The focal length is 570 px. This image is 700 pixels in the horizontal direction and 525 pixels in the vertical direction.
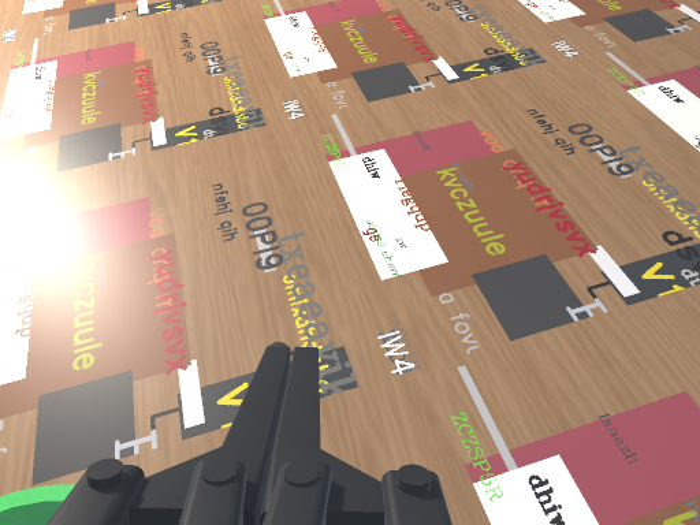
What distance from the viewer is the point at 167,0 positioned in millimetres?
438

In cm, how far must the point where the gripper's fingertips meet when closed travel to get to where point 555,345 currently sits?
12.4

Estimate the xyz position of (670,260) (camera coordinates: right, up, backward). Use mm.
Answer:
(132, 1, -235)

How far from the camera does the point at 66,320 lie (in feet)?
0.77

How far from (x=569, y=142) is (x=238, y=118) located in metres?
0.18

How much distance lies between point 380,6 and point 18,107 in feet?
0.82

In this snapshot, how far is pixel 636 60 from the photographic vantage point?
1.110ft

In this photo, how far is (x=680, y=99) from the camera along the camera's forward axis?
0.31 meters

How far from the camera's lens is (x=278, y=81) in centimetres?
34.9

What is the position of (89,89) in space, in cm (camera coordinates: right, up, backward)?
(-16.3, 10.8, -35.7)

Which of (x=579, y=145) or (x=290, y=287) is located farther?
(x=579, y=145)

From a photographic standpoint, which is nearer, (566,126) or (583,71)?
(566,126)

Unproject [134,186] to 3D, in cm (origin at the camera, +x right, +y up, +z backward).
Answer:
(-10.9, 3.9, -29.0)

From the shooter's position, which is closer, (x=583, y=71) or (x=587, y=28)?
(x=583, y=71)

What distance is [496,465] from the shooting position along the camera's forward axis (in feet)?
0.60

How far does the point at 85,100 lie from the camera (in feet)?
1.14

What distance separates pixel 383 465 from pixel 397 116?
7.75 inches

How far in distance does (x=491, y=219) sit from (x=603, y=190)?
5.6cm

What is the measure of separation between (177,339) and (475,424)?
11.7cm

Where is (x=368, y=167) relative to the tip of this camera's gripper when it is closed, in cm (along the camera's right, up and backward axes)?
(2.2, 7.5, -16.3)

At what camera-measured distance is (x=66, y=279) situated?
25.0 cm

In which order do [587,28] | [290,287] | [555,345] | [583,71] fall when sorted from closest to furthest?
[555,345], [290,287], [583,71], [587,28]

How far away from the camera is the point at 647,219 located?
0.25 metres

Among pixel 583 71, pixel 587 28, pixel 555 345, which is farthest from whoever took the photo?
pixel 587 28

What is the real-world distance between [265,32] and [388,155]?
16.3 centimetres
